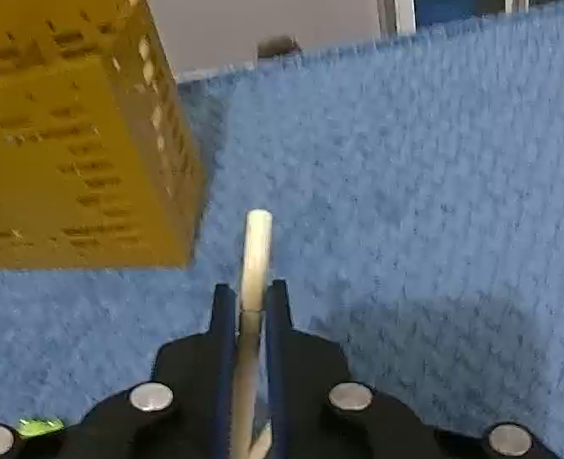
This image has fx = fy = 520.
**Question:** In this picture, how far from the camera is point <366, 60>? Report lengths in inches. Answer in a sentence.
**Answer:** Along the camera's viewing axis, point <366, 60> is 14.9 inches out.

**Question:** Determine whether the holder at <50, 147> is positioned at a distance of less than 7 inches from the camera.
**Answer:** nope

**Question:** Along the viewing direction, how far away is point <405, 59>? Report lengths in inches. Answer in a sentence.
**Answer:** Point <405, 59> has a depth from the camera of 14.6 inches.

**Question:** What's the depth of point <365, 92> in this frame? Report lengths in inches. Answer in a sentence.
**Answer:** The camera sees point <365, 92> at a depth of 13.9 inches.

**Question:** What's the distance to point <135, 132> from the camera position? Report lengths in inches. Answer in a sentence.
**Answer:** The z-distance from the camera to point <135, 132> is 8.7 inches.

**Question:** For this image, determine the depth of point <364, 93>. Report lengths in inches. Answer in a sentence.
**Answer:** The camera's distance to point <364, 93> comes out to 13.8 inches.

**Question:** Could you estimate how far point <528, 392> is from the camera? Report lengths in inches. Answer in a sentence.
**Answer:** The depth of point <528, 392> is 7.8 inches.

